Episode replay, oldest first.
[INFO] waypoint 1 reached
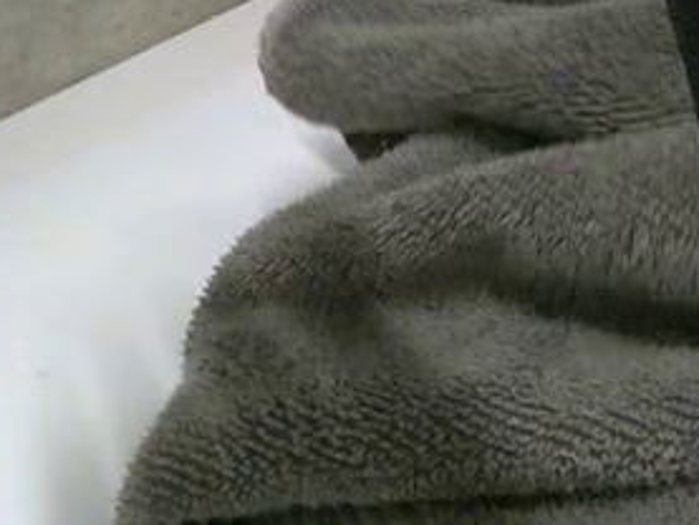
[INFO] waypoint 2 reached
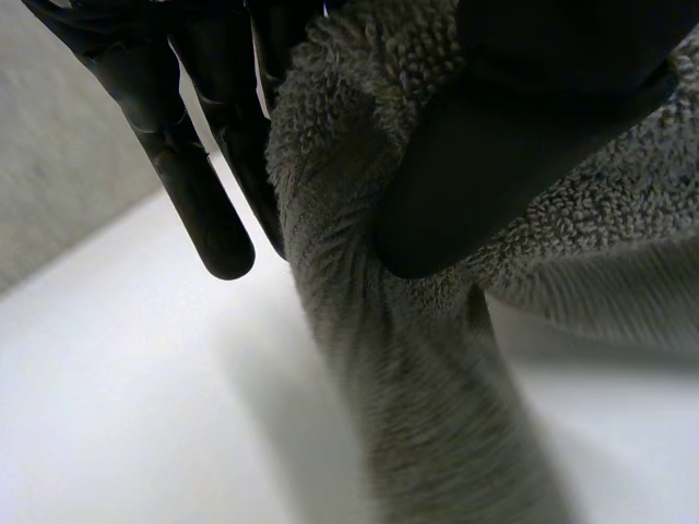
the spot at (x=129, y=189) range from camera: 57.5 centimetres
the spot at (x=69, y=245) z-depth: 55.4 centimetres
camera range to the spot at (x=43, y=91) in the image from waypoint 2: 49.5 centimetres
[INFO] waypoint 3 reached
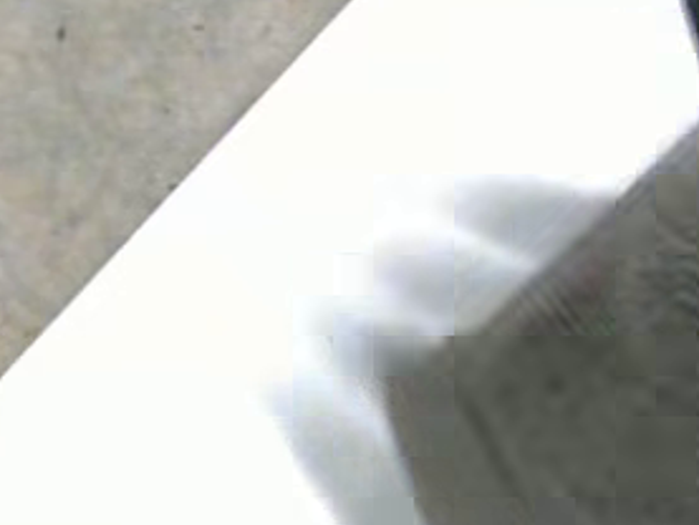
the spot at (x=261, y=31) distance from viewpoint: 52.4 centimetres
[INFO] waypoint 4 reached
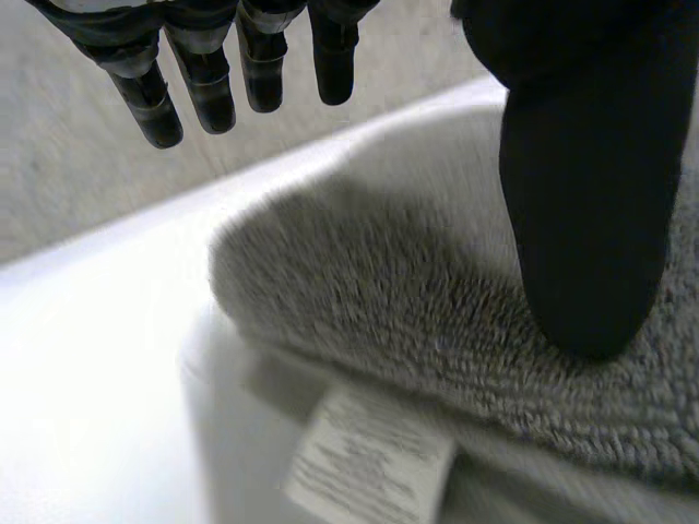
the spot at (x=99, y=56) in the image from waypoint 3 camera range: 50.0 centimetres
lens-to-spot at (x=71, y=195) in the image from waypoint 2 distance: 54.0 centimetres
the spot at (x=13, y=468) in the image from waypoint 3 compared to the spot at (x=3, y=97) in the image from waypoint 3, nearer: the spot at (x=13, y=468) in the image from waypoint 3
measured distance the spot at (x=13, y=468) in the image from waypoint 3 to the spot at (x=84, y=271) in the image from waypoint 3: 13.7 centimetres
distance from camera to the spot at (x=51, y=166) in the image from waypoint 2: 52.0 centimetres
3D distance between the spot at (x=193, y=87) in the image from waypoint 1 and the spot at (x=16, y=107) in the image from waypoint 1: 16.6 centimetres
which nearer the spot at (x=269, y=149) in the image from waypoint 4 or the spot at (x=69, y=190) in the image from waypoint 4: the spot at (x=69, y=190) in the image from waypoint 4
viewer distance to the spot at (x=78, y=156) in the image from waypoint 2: 53.2 centimetres
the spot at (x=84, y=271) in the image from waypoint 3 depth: 52.5 centimetres
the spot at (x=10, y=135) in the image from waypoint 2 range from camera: 49.0 centimetres
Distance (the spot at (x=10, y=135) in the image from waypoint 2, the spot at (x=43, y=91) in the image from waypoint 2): 6.4 centimetres
